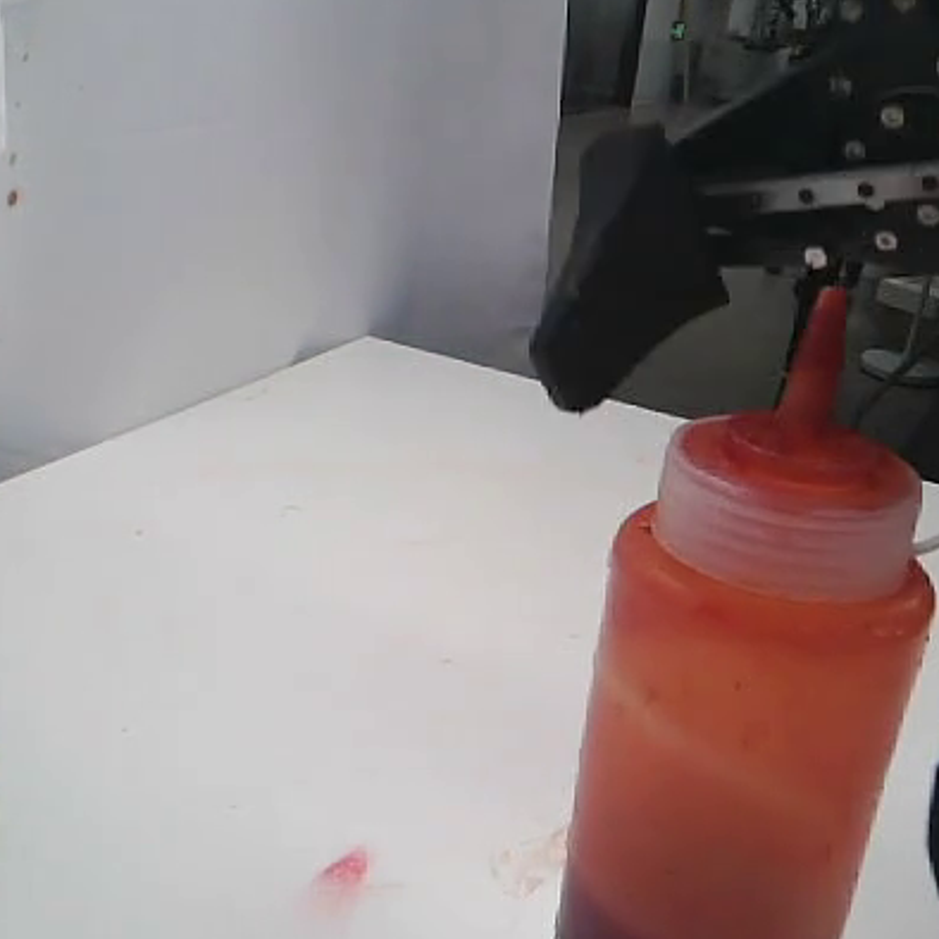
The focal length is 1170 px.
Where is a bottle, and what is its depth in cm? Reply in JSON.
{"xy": [739, 799], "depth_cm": 25.8}
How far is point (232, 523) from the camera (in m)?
0.591
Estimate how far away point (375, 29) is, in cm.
73.7
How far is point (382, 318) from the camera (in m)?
0.863
